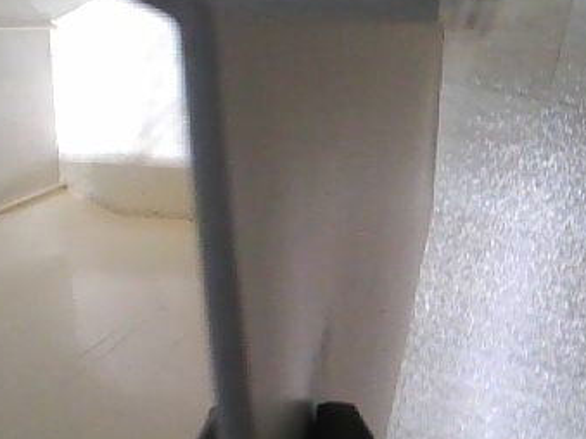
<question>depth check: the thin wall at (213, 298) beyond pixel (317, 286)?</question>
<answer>Nope</answer>
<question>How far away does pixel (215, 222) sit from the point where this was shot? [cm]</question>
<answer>Around 6.7cm</answer>
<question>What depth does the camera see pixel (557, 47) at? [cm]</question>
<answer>Around 77.7cm</answer>
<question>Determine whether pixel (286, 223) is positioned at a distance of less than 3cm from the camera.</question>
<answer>Nope</answer>
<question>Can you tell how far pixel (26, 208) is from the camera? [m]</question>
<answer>Around 0.430m</answer>
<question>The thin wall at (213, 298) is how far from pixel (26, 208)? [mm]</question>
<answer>Around 381mm</answer>
